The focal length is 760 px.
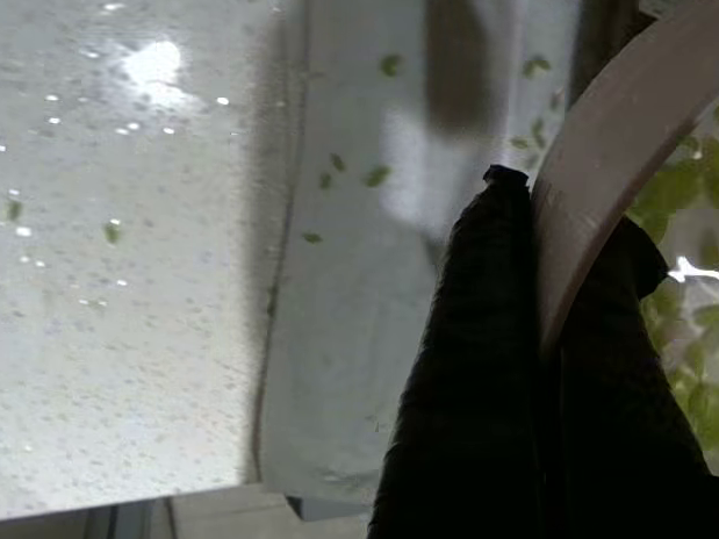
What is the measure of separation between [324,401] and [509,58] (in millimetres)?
189

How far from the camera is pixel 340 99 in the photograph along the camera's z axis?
0.317 m

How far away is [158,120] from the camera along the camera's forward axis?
309 mm

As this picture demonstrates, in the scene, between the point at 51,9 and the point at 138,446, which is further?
the point at 138,446

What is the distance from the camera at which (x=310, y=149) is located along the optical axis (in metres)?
0.326

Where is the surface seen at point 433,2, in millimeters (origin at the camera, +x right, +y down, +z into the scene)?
(31, -108, 304)

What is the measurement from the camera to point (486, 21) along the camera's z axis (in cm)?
31.2

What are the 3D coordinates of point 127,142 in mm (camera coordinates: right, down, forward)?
(-90, -50, 311)

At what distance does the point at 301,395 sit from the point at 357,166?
0.122m

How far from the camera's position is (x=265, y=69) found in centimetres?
30.7

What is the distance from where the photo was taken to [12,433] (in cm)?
36.8

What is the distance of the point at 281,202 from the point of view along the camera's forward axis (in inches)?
13.22

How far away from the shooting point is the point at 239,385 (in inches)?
14.97

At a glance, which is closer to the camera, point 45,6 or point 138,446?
point 45,6

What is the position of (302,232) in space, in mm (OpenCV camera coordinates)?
(-24, -16, 343)

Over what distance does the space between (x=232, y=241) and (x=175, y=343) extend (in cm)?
5.8

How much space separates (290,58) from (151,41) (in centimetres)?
5.2

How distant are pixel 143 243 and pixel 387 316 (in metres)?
0.116

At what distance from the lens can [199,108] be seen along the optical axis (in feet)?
1.017

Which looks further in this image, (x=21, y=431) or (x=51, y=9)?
(x=21, y=431)

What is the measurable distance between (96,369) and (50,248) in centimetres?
6.4
